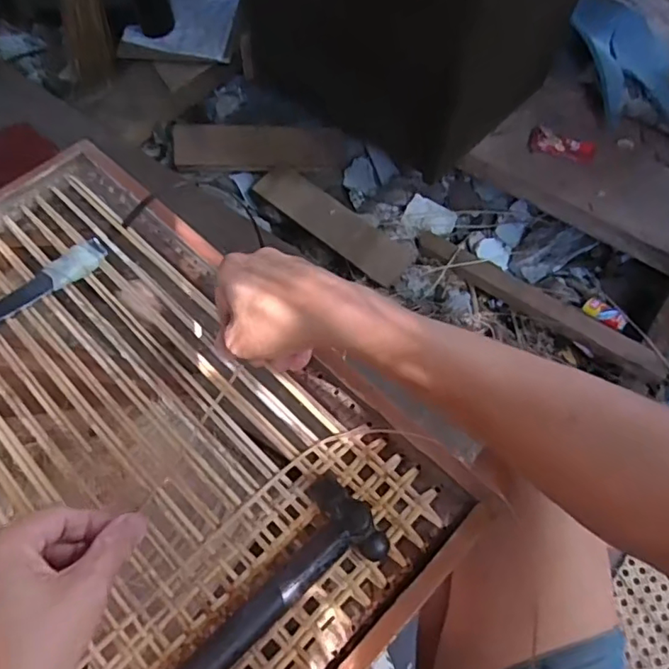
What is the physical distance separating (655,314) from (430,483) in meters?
0.93

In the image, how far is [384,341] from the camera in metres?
0.30

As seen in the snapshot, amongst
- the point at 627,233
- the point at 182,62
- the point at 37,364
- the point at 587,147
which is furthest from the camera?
the point at 182,62

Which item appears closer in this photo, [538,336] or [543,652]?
[543,652]

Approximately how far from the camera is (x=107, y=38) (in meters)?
1.34

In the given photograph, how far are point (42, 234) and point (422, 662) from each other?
520mm

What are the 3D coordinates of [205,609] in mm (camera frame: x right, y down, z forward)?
(-76, 164, 326)

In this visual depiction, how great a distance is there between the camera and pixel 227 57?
1.31 m

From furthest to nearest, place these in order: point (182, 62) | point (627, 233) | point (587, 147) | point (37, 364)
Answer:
1. point (182, 62)
2. point (587, 147)
3. point (627, 233)
4. point (37, 364)

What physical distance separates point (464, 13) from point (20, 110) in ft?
3.23

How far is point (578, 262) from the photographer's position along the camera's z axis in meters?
1.33

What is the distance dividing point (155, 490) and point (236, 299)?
0.14m

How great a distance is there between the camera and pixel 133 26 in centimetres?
134.9

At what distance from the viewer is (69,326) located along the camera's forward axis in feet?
1.39

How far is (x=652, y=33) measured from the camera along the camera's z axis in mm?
1423

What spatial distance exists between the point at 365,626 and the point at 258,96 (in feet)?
4.74

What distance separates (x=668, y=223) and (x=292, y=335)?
113.5 centimetres

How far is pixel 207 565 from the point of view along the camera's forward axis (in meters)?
0.34

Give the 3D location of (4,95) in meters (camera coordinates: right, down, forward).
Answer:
(-0.756, -0.548, 1.258)

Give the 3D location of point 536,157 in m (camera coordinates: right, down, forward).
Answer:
(0.438, -0.384, 1.193)

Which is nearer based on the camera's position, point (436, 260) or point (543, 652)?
point (543, 652)

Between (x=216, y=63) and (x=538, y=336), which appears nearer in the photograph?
(x=538, y=336)

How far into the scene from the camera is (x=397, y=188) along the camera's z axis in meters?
1.34
